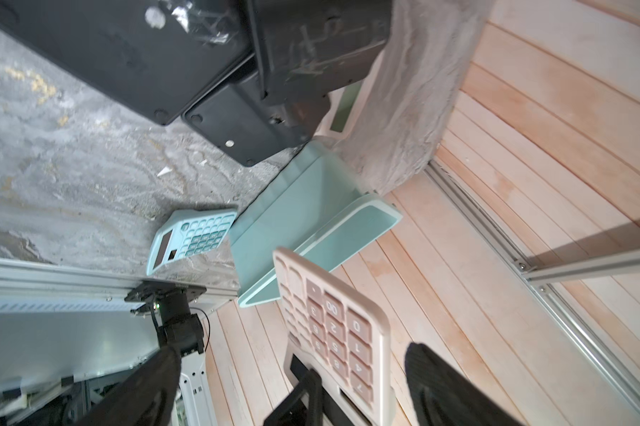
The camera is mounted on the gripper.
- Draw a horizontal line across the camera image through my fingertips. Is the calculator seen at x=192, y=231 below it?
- No.
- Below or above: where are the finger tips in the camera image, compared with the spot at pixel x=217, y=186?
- In the camera image, the finger tips are below the spot at pixel x=217, y=186.
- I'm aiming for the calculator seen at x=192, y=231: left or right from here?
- It's left for the calculator seen at x=192, y=231.
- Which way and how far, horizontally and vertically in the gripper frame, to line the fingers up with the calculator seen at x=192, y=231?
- Go 6 inches left and 4 inches down.
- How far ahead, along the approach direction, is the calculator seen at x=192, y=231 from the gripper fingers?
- The calculator seen at x=192, y=231 is 11 inches ahead.
